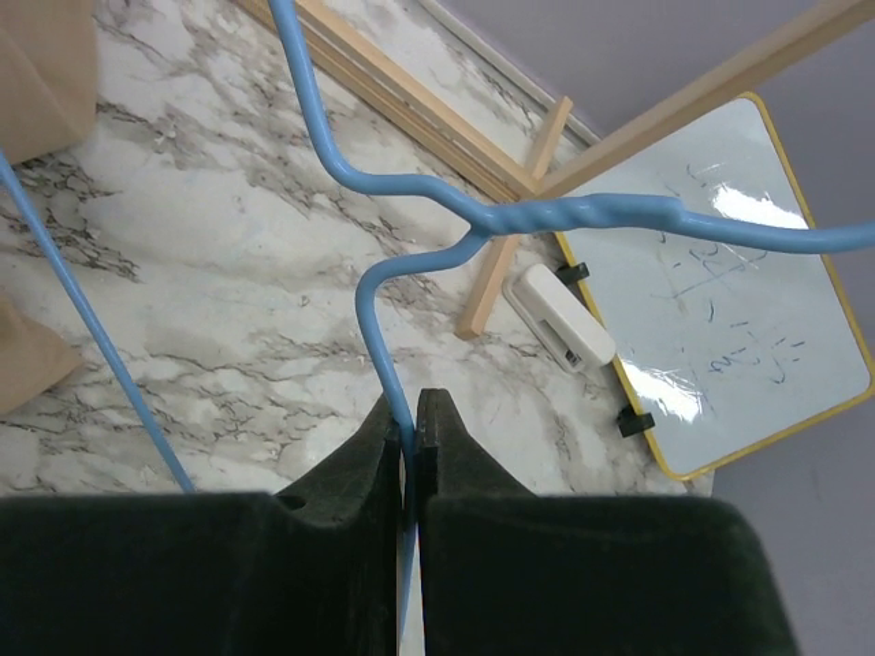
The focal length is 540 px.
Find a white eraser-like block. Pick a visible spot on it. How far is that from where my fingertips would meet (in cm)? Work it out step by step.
Where the fingertips would meet: at (415, 396), depth ≈ 14.9 cm
White eraser-like block: at (557, 317), depth ≈ 44.2 cm
Ahead = object depth − fingertip depth = 44.2 − 14.9 = 29.3 cm
Right of the fingertips ≈ 10.3 cm
Down from the fingertips ≈ -2.9 cm
Straight-line distance = √(ahead² + right² + down²) = √(29.3² + 10.3² + (-2.9)²) = 31.2 cm
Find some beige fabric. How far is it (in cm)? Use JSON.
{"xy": [47, 34], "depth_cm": 31.0}
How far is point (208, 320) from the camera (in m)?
0.34
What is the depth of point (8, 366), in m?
0.27
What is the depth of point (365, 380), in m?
0.39
